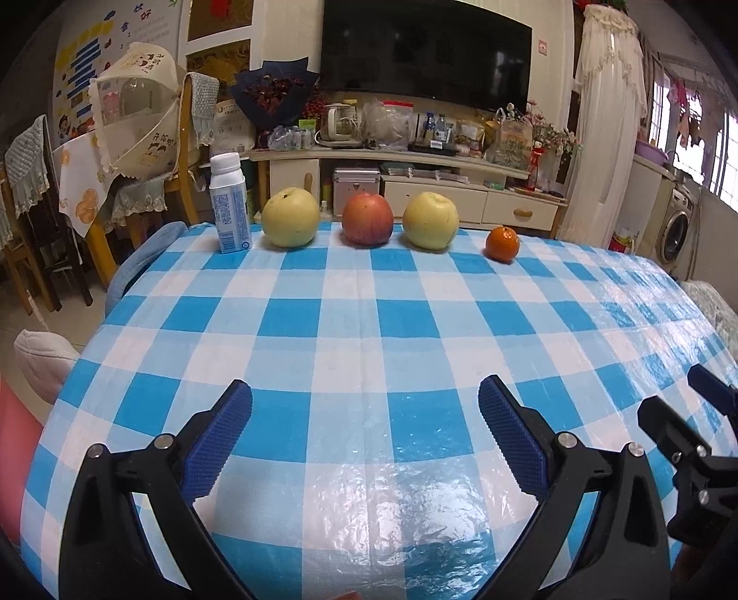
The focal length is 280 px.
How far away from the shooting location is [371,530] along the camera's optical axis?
0.402 ft

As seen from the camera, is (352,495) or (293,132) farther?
(293,132)

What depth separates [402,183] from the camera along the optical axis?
1.272m

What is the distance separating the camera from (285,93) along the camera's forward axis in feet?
3.387

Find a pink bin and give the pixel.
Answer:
[14,457]

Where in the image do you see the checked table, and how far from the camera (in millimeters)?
(369, 319), 269 millimeters

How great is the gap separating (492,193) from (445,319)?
1.339 metres

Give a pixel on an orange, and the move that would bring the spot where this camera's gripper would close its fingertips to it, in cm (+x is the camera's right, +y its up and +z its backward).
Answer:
(502, 243), offset (19.5, 11.6, -23.2)

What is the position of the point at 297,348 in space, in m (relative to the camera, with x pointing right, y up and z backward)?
(-0.057, -0.040, -0.233)

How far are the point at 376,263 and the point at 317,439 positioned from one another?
0.232 metres

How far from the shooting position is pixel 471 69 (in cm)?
110.6

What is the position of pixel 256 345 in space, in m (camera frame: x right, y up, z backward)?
(-0.095, -0.038, -0.233)

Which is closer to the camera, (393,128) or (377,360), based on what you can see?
(377,360)

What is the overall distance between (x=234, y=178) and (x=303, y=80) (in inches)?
48.83

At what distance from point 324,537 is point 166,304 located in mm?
284

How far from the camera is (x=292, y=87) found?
3.414 feet

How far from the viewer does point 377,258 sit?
363 mm

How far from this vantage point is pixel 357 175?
1219 millimetres

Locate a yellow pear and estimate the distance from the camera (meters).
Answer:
[291,223], 0.343 meters

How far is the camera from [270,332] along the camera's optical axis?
24.7 centimetres

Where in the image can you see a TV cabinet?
(413,190)

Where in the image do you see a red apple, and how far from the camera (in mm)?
(368, 225), 358 mm

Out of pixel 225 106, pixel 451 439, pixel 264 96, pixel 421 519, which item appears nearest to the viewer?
pixel 421 519
